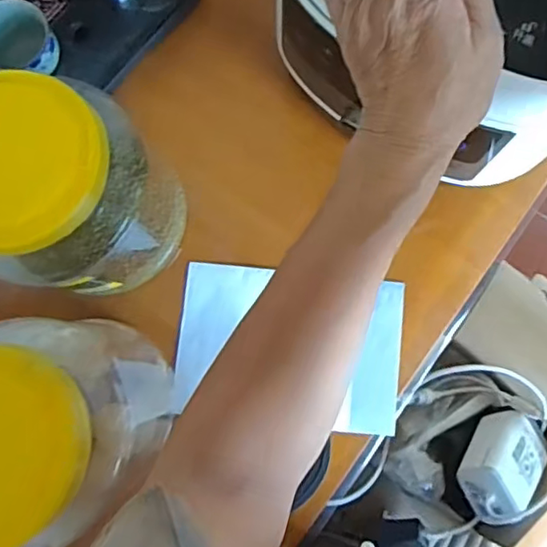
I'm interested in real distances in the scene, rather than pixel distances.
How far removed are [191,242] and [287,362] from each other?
0.910 ft

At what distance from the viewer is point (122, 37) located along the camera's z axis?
23.18 inches

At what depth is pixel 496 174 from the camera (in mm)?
495

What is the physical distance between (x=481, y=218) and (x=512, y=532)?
41.3 centimetres

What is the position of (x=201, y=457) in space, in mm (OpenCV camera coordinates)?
(-38, 97, 334)

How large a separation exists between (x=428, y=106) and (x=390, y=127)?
26 mm

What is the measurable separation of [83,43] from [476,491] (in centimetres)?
65.7

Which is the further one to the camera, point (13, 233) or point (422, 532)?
point (422, 532)

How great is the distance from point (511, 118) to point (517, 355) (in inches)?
18.99

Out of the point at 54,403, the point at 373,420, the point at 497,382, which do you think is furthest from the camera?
the point at 497,382

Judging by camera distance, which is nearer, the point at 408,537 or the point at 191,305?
the point at 191,305

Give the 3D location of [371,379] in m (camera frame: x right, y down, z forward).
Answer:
(0.093, 0.095, 0.560)

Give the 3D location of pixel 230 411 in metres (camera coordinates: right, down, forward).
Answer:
(-0.023, 0.073, 0.336)

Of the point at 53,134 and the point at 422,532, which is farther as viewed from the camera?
the point at 422,532

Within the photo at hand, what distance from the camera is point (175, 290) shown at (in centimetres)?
58.9

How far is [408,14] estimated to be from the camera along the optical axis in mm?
279

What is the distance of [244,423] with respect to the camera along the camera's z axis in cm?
33.3

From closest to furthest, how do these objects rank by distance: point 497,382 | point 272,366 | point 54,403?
point 272,366, point 54,403, point 497,382

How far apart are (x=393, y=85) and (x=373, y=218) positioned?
72mm

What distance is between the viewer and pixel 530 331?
2.808ft

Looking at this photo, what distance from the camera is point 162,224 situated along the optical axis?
21.42 inches

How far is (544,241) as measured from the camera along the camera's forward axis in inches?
51.57

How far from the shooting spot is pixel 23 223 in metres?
0.379
